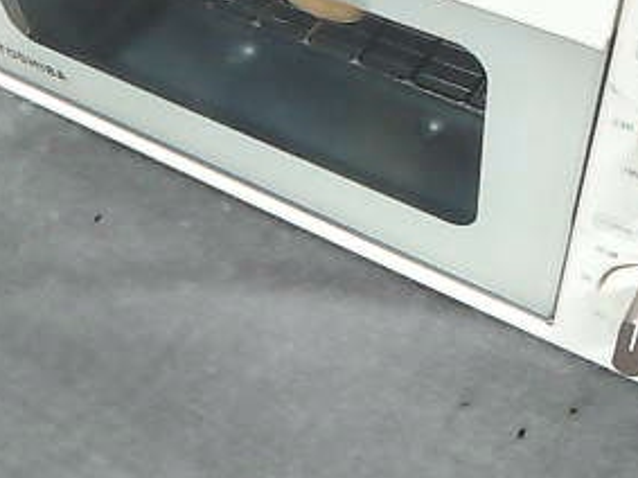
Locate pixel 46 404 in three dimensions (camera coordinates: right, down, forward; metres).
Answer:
(-0.115, 0.070, 0.420)

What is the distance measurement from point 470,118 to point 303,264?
5.70 inches

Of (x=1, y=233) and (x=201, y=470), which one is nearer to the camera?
(x=201, y=470)

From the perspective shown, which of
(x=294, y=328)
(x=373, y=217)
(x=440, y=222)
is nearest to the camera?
(x=440, y=222)

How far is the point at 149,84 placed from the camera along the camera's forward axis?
433 millimetres

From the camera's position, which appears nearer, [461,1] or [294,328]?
[461,1]

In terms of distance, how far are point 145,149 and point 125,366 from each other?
4.19 inches

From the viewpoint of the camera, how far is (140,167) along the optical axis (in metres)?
0.49

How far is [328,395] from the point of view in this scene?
41.3 centimetres

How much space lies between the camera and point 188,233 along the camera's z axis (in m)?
0.47

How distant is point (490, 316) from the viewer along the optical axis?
42.7 cm

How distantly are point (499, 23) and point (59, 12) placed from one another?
0.22 metres

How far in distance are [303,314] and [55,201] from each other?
13.8 centimetres

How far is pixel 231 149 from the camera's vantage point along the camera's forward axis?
0.43 m

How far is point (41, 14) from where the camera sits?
445mm

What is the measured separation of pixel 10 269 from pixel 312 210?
0.14m

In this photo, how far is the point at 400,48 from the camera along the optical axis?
1.055 ft

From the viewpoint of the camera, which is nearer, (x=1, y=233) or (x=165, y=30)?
(x=165, y=30)

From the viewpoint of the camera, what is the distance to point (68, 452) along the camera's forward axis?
0.41 metres

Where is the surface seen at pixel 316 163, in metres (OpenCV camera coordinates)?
(-0.001, -0.029, 0.402)

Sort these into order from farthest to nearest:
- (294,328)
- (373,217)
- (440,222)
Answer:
(294,328) → (373,217) → (440,222)

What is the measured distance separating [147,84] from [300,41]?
10.4 centimetres

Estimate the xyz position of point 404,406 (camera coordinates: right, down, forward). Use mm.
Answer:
(35, 68, 407)
